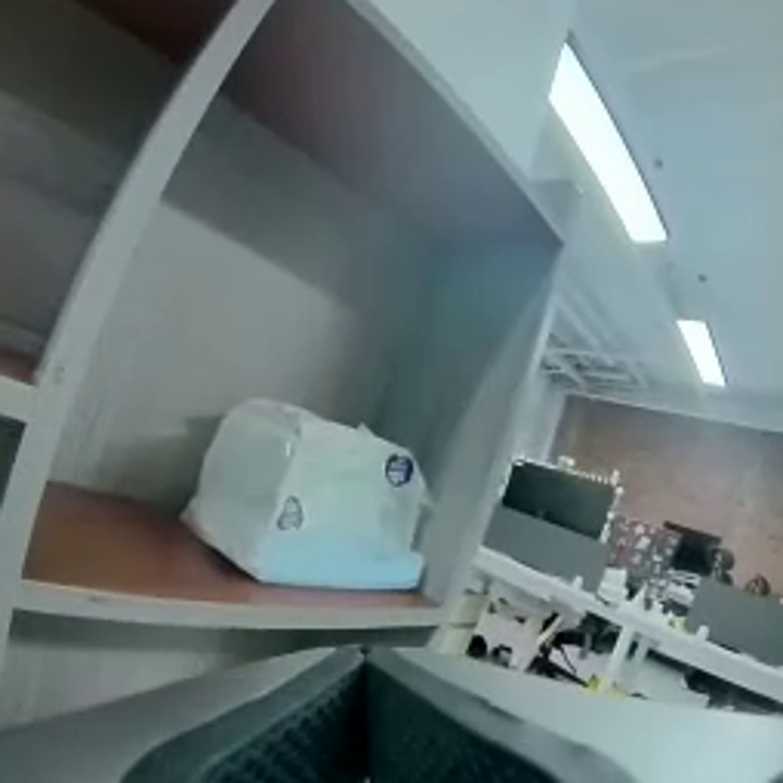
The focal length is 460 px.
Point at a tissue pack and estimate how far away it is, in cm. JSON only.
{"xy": [303, 494], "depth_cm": 24.9}
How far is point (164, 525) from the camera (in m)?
0.258
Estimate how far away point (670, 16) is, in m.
1.306
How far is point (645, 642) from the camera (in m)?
2.129
